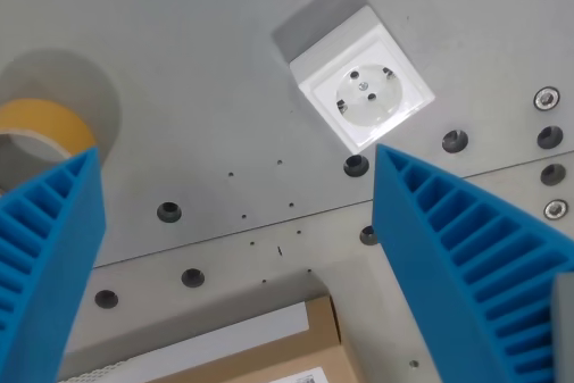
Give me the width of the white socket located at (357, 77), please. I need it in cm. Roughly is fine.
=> approximately 6 cm
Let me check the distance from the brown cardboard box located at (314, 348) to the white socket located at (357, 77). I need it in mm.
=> approximately 196 mm
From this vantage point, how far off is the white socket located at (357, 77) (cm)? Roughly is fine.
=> approximately 43 cm
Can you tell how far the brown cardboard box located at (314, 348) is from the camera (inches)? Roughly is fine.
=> approximately 19 in
